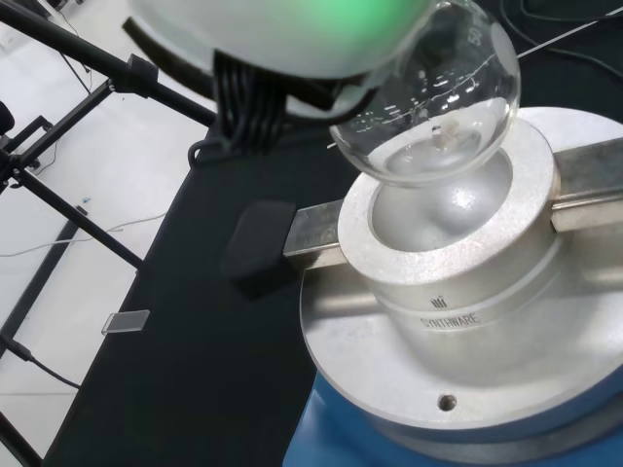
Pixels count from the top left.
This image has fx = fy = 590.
Q1. Please give distance of point <55, 232> from the silver block at <458, 209>. [metres] Just the number. If it isn't there, say "null".
A1. 2.248

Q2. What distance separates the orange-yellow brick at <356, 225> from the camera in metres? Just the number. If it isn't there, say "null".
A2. null

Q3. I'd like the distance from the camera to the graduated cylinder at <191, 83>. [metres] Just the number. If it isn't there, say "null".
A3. null

